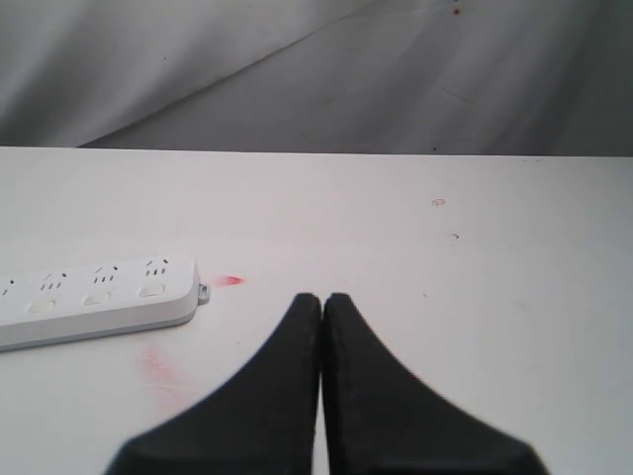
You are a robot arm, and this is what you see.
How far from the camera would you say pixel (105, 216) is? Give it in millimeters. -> Roughly 566 mm.
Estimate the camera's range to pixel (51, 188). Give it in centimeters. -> Roughly 63.0 cm.
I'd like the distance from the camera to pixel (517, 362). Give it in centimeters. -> Roughly 36.4 cm.
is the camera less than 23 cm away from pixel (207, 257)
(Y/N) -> N.
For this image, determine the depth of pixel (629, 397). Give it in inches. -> Roughly 13.2 in.
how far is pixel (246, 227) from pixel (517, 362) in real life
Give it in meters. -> Roughly 0.299 m.
